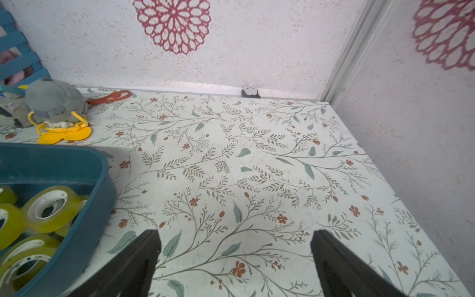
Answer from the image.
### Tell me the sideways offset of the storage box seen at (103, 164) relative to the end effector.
Left: 17.2 cm.

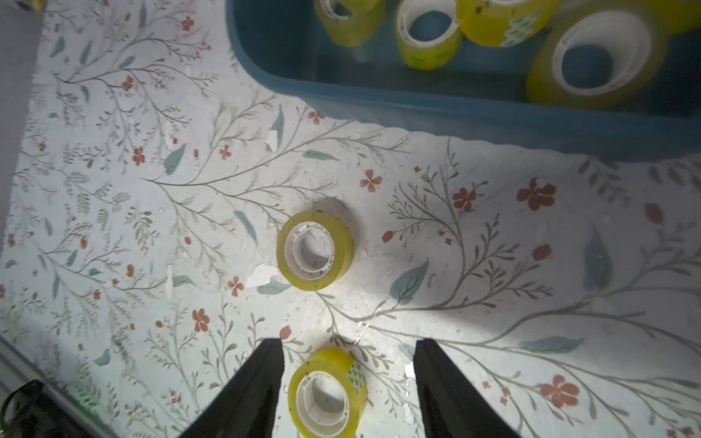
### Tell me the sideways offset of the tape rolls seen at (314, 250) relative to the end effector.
Left: 2.5 cm.

